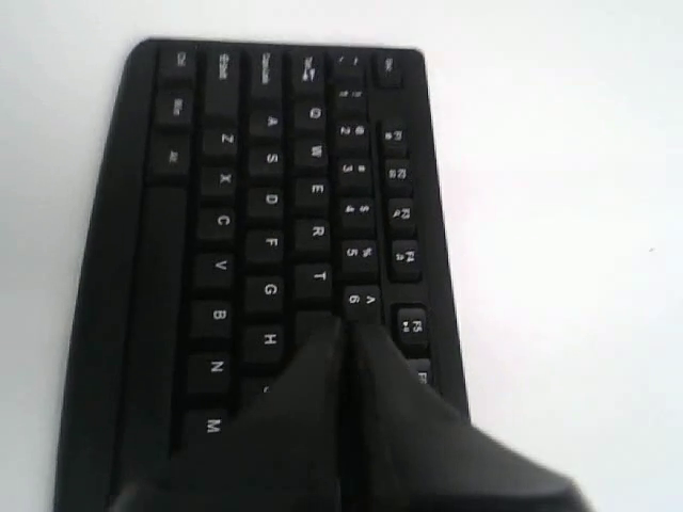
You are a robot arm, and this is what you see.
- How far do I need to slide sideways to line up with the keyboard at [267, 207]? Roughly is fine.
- 3 centimetres left or so.
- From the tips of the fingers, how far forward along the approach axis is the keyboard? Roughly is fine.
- 10 centimetres ahead.
